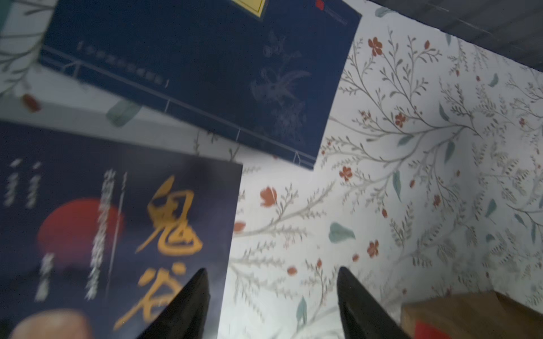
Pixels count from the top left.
1. Up or down, and how much, to bring the fingers in line with the navy book near [236, 65] in the wrist camera picture? No need to be exact.
Up 0.09 metres.
